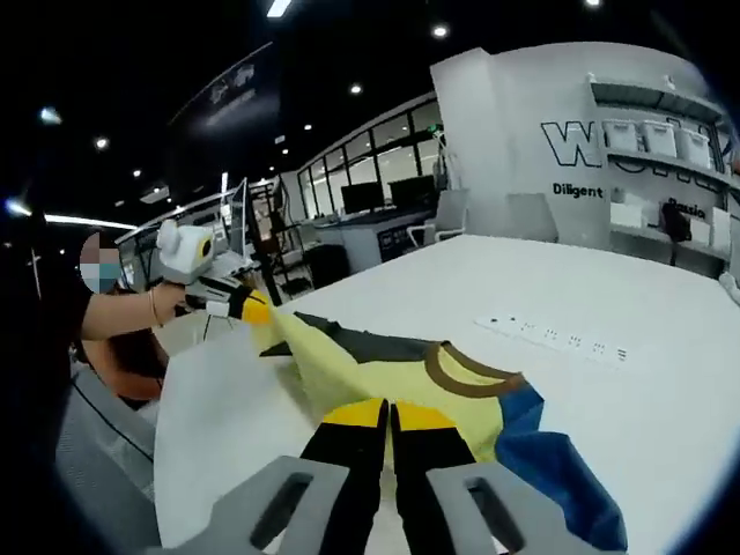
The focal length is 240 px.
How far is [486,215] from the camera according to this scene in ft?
7.525

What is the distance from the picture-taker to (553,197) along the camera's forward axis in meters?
1.834

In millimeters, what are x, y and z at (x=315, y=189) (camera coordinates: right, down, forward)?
(-1762, -2588, 5680)

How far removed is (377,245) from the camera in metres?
2.181

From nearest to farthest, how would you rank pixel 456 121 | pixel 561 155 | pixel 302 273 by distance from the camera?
1. pixel 561 155
2. pixel 456 121
3. pixel 302 273

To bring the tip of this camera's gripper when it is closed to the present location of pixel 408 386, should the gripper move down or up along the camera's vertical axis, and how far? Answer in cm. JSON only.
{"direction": "down", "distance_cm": 6.3}

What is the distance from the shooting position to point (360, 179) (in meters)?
4.550

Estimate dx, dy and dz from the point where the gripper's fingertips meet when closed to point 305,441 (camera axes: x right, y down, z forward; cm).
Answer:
(-9.8, 11.2, 9.6)

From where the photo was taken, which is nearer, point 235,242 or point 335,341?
point 335,341

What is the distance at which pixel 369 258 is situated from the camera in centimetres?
233.8

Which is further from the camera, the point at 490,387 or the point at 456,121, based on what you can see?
the point at 456,121

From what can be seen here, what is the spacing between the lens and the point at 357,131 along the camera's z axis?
4030 millimetres

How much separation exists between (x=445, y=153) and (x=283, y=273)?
300.0 centimetres

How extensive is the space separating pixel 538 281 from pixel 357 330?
16.35 inches

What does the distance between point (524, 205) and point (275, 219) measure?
2837mm

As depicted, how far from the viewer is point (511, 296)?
44.8cm

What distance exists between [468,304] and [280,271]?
411.0cm

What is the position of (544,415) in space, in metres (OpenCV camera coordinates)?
(0.169, 0.132, 0.192)

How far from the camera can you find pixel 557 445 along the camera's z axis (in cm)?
13.6

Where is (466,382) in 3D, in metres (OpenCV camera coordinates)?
(0.098, 0.110, 0.265)

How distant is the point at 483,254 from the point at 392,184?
329.8 cm

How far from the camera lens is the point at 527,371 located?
0.850ft

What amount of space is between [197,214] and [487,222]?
6.142 metres

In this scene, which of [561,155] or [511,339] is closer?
[511,339]

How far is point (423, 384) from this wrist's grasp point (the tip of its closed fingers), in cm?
16.7

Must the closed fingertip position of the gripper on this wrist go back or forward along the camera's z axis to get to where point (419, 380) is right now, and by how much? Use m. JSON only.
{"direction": "forward", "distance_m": 0.159}

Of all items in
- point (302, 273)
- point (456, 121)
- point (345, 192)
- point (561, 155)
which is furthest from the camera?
point (302, 273)
